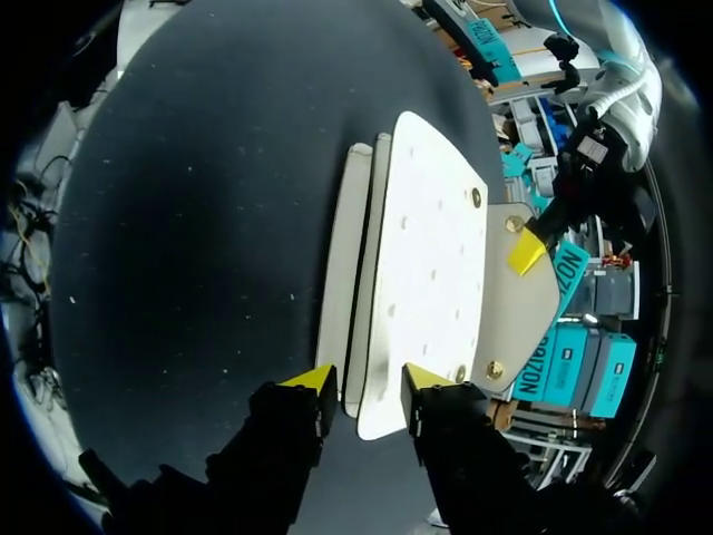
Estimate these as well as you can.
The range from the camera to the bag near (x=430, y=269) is 14.4 centimeters.
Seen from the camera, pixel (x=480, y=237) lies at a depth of 18.6 centimeters.
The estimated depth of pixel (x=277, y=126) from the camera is 12.5 centimeters.
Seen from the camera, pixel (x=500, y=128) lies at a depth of 207.6 centimeters.
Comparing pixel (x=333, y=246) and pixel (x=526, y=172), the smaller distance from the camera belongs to pixel (x=333, y=246).
